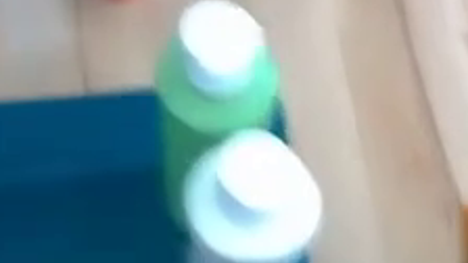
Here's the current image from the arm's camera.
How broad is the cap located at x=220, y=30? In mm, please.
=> 30 millimeters
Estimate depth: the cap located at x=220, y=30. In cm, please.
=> 24.7 centimeters
